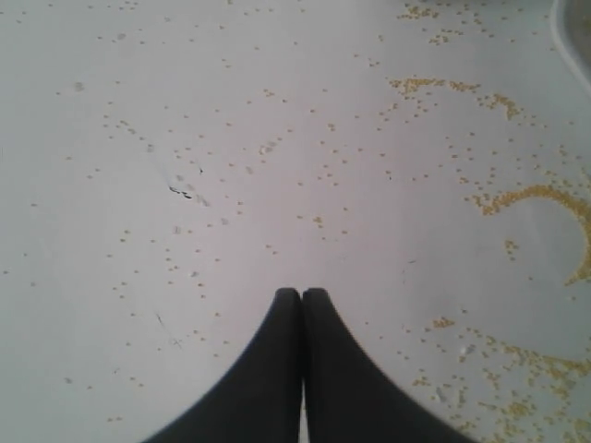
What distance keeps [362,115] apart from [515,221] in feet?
0.312

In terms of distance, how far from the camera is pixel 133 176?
0.838ft

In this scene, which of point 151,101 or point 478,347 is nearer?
point 478,347

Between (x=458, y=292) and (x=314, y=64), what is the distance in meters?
0.143

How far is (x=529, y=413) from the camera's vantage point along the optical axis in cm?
22.2

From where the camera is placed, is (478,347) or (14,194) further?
(14,194)

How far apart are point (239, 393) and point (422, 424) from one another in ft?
0.090

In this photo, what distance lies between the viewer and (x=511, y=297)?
0.228m

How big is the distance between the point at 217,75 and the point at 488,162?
0.154m

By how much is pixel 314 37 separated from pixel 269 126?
0.056 m

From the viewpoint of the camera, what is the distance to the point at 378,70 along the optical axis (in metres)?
0.247

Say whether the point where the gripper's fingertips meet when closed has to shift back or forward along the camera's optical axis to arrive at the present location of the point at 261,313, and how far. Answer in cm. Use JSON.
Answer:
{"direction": "forward", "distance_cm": 12.1}

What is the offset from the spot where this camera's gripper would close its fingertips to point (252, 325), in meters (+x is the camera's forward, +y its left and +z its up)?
(0.121, 0.024, -0.034)

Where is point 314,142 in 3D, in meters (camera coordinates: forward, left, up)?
(0.247, -0.011, 0.032)

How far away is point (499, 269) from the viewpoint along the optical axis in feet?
0.754

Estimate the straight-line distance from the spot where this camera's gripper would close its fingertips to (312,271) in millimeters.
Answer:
121

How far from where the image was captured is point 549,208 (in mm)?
230

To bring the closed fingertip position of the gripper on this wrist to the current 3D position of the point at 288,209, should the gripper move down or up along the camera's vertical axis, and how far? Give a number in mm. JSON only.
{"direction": "up", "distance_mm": 28}

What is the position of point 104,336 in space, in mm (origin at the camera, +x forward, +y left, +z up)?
(249, 103, -73)

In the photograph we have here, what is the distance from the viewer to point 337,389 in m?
0.072

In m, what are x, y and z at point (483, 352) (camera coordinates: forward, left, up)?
(0.227, -0.094, -0.075)

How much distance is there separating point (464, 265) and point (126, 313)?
0.181m

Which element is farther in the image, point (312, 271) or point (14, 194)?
point (14, 194)

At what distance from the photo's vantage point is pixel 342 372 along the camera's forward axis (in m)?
0.078

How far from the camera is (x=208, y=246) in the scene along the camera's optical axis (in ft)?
0.810
